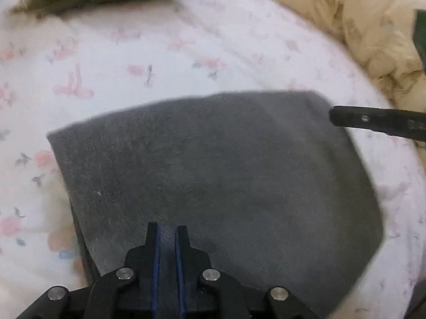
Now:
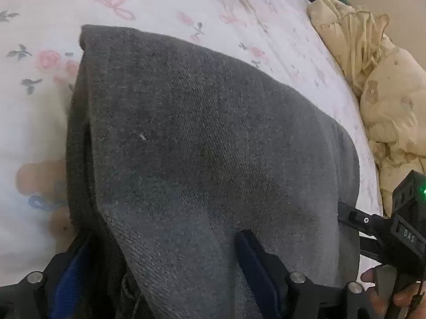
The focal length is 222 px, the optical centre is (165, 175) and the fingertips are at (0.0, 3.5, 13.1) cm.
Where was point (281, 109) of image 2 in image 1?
[209, 122]
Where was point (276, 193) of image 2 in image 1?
[225, 192]
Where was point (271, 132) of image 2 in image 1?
[201, 147]
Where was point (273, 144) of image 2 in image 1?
[206, 154]
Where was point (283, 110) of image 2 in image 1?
[212, 122]
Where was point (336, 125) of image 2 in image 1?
[297, 96]
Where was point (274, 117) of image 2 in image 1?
[203, 132]
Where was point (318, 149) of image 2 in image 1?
[266, 135]
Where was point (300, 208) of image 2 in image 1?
[256, 196]
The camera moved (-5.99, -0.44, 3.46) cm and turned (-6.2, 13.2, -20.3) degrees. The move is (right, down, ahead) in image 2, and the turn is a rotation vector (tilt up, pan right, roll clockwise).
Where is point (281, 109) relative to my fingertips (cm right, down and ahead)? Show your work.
In image 1: (209, 122)
Lens distortion: too large to triangulate
Estimated depth ≈ 12.3 cm
Right of the camera ≈ 7.4 cm
Down from the camera ≈ -4.2 cm
From the fingertips = (right, down, depth) − fingertips = (7.4, -4.2, 12.3) − (0.0, 3.5, 13.1) = (7.4, -7.7, -0.8) cm
Would the fingertips close on that exact spot? no
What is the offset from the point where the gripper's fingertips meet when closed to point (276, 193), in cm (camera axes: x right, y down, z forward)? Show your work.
In image 1: (225, 192)
Lens distortion: too large to triangulate
Estimated depth ≈ 11.2 cm
Right of the camera ≈ 6.2 cm
Down from the camera ≈ 1.0 cm
From the fingertips = (right, down, depth) − fingertips = (6.2, 1.0, 11.2) − (0.0, 3.5, 13.1) = (6.2, -2.5, -1.9) cm
Would the fingertips close on that exact spot? no
